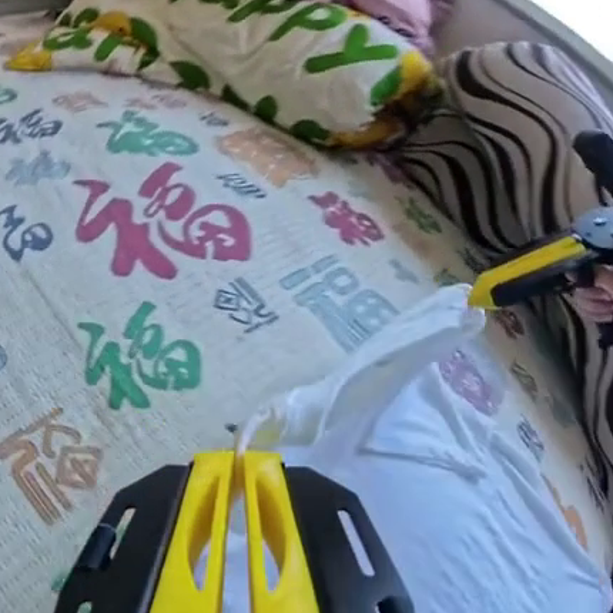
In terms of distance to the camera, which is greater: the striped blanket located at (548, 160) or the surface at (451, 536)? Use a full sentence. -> Ranking the striped blanket located at (548, 160) and the surface at (451, 536) by depth, the farther comes out as the striped blanket located at (548, 160).
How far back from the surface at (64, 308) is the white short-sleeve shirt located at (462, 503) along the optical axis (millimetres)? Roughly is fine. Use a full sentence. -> The front-to-back separation from the surface at (64, 308) back to the white short-sleeve shirt located at (462, 503) is 62 mm.
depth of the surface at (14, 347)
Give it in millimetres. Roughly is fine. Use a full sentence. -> From the viewpoint of this photo, the surface at (14, 347) is 280 mm away.
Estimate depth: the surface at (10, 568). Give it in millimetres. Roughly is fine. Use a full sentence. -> Judging by eye, the surface at (10, 568) is 175 mm from the camera.
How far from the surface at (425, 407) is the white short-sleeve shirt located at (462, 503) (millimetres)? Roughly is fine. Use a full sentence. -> The vector from the white short-sleeve shirt located at (462, 503) to the surface at (425, 407) has a length of 117 mm.
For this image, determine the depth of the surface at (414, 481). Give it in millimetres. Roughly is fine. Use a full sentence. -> The distance between the lens and the surface at (414, 481) is 371 mm.
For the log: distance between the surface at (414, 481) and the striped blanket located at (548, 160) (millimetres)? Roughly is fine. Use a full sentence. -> The surface at (414, 481) and the striped blanket located at (548, 160) sit about 595 mm from each other.
